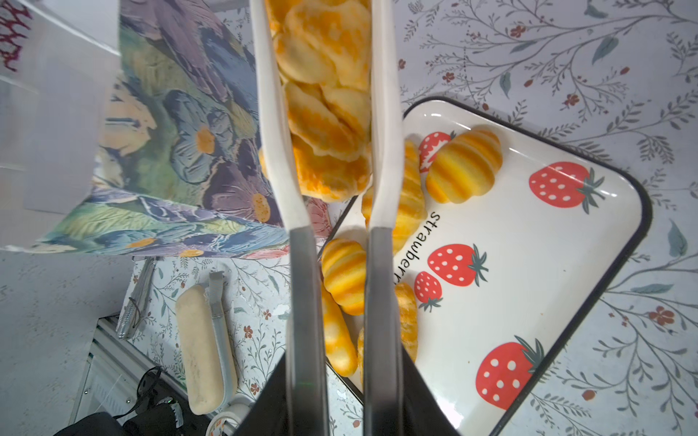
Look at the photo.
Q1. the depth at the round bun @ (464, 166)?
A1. 25.9 cm

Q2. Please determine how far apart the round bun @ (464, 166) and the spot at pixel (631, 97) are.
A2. 18.5 cm

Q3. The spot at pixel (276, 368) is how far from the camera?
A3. 7.5 cm

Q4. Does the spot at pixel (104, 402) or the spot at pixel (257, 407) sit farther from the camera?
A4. the spot at pixel (104, 402)

